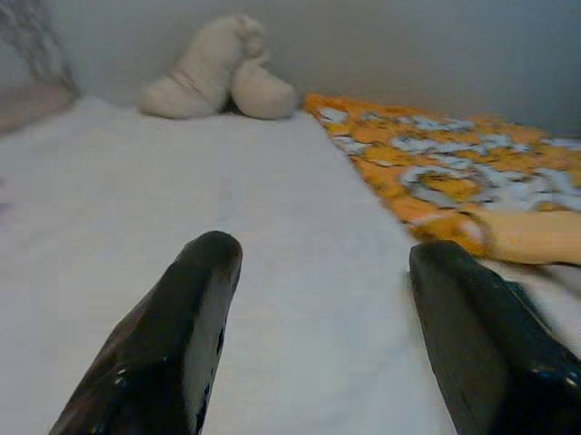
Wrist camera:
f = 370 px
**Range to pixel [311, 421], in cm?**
~26.5 cm

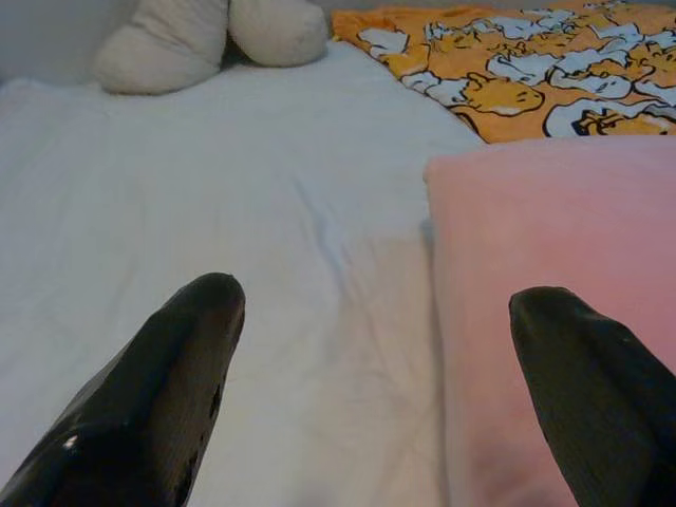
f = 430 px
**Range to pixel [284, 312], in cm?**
~34.5 cm

